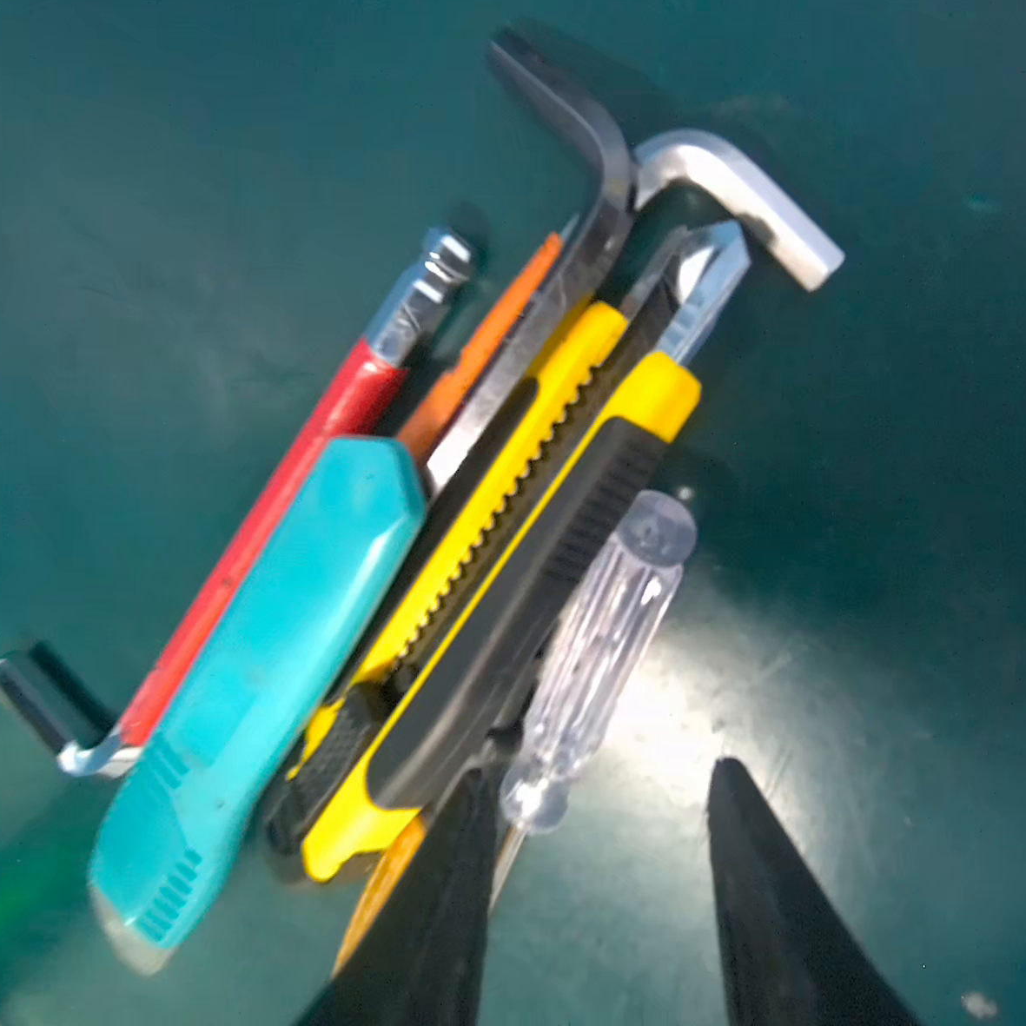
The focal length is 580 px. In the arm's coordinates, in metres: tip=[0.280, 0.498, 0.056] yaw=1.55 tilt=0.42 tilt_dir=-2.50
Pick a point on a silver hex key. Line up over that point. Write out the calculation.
Silver hex key: at (744, 199)
Going straight down, the gripper lands at: (623, 700)
Offset right in the image ≈ 0.022 m
Offset up in the image ≈ 0.094 m
Image right, in the arm's axes = (cos(yaw), sin(yaw)) = (cos(1.55), sin(1.55)) = (0.021, 1.000)
Image up, in the arm's axes = (-sin(yaw), cos(yaw)) = (-1.000, 0.021)
Move = offset right × image right + offset up × image up = 0.022 × (0.021, 1.000) + 0.094 × (-1.000, 0.021) = (-0.094, 0.024) m
Goal = tip + move = (0.280, 0.498) + (-0.094, 0.024) = (0.186, 0.522) m
Distance to move = √((-0.094)² + 0.024²) = 0.097 m
Lined up already (within 0.02 m)? 0.097 ≥ 0.02, so no
